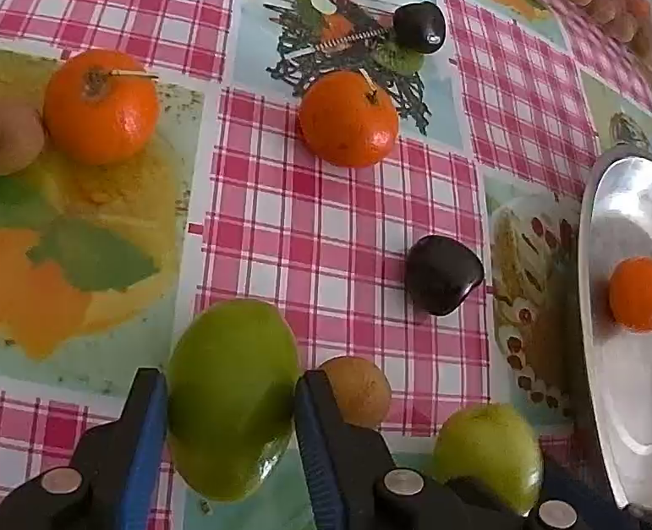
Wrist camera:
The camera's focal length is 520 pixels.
- the spot at (496, 206) camera depth: 24.0 centimetres
- the spot at (409, 54) depth: 24.9 centimetres
- the spot at (50, 271) depth (from camera): 14.3 centimetres
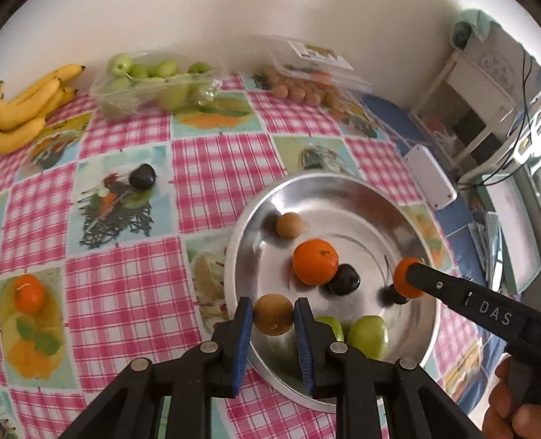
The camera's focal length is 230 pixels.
- the spot at (199, 63) camera depth: 29.4 centimetres
- the spot at (356, 361) depth: 6.0 centimetres
- the spot at (321, 234) depth (from camera): 23.7 centimetres
